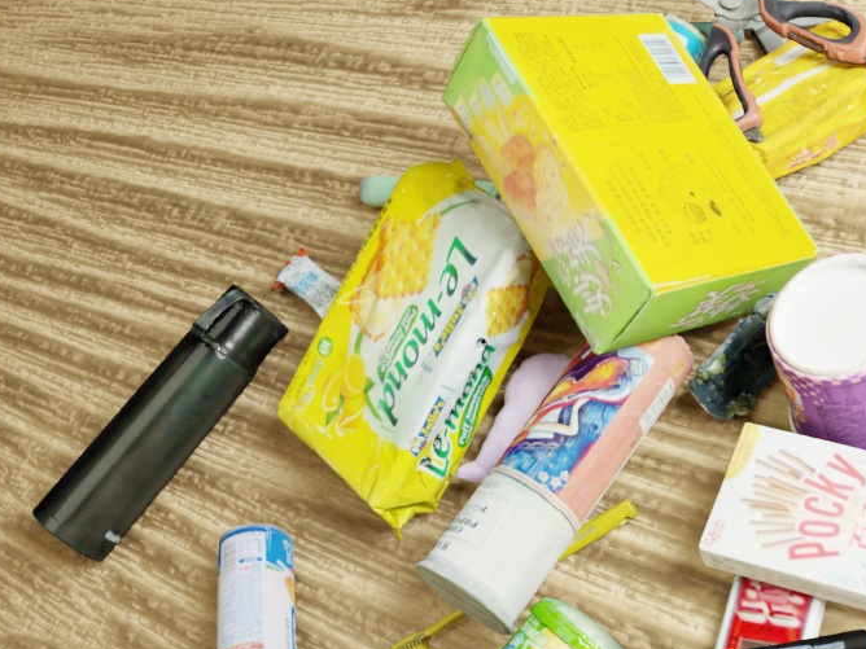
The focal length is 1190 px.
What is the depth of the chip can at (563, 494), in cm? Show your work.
Edge pixels: (675, 335), (465, 615)
Physical span across the line of sight ≈ 22.1 cm
Span in the image = √((675 - 465)² + (615 - 335)²) = 350 px
Distance = focal length · physical span / span in the image = 1190 · 22.1 / 350 = 75.1 cm
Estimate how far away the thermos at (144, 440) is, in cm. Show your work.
Edge pixels: (264, 307), (62, 541)
Physical span across the line of sight ≈ 24.9 cm
Span in the image = √((264 - 62)² + (541 - 307)²) = 309 px
Distance = focal length · physical span / span in the image = 1190 · 24.9 / 309 = 95.9 cm
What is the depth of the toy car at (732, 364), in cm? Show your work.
Edge pixels: (773, 297), (689, 389)
Physical span across the line of sight ≈ 8.0 cm
Span in the image = √((773 - 689)² + (389 - 297)²) = 125 px
Distance = focal length · physical span / span in the image = 1190 · 8.0 / 125 = 76.2 cm
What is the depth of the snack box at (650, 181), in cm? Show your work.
Edge pixels: (524, 17), (710, 325)
Physical span across the line of sight ≈ 22.7 cm
Span in the image = √((710 - 524)² + (325 - 17)²) = 360 px
Distance = focal length · physical span / span in the image = 1190 · 22.7 / 360 = 75.0 cm
